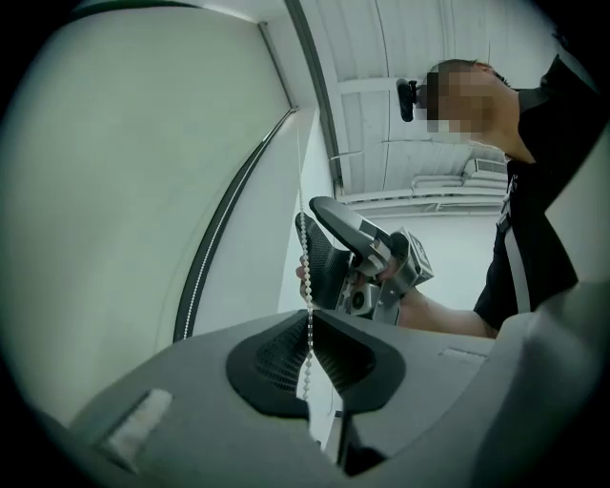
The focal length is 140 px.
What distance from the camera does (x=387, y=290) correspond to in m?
0.14

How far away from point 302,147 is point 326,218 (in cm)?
49.9

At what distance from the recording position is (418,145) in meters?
1.19

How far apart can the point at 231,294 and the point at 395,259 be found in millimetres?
311

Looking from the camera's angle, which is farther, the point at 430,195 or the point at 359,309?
the point at 430,195

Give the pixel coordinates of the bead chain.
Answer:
[306,263]

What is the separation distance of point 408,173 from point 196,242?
220.8 centimetres

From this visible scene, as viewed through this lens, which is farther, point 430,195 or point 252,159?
point 430,195

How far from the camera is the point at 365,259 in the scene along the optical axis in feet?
0.49

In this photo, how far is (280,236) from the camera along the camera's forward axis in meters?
0.32

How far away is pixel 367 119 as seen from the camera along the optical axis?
1.12 m

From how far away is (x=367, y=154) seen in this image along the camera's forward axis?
4.790 feet

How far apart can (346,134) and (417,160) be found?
99.5 centimetres

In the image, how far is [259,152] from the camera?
1.882ft

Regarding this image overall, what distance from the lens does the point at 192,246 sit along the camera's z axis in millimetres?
321

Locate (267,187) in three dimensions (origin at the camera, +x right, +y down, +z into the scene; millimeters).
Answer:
(-123, -172, 435)

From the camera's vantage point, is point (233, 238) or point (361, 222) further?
point (233, 238)

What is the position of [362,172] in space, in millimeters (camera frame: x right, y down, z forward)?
(734, -883, 1692)
